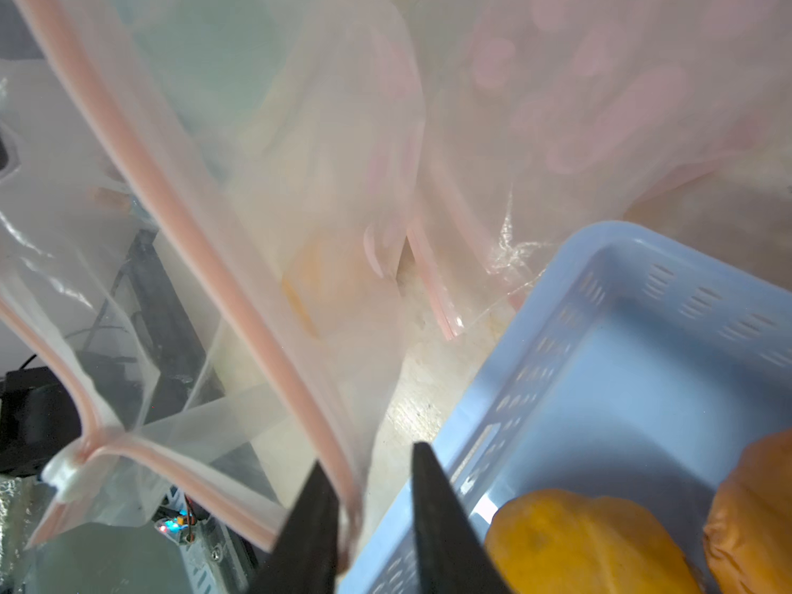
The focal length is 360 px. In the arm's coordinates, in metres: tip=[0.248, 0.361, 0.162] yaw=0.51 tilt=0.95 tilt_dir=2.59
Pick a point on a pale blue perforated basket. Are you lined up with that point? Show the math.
Pale blue perforated basket: at (656, 360)
Spot straight below the gripper: (471, 441)
Gap right in the picture: about 0.070 m
Gap up in the picture: about 0.032 m
Picture right, in the arm's axes = (cos(yaw), sin(yaw)) = (cos(0.51), sin(0.51)) = (0.873, 0.488)
Picture up, in the arm's axes = (-sin(yaw), cos(yaw)) = (-0.488, 0.873)
Move = gap right * picture right + gap up * picture up = 0.070 * (0.873, 0.488) + 0.032 * (-0.488, 0.873) = (0.045, 0.062) m
New position = tip + move = (0.248, 0.361) + (0.045, 0.062) = (0.293, 0.423) m
Length of the move = sqrt(0.045^2 + 0.062^2) = 0.077 m
Lined up (within 0.02 m)? 0.077 >= 0.02, so no
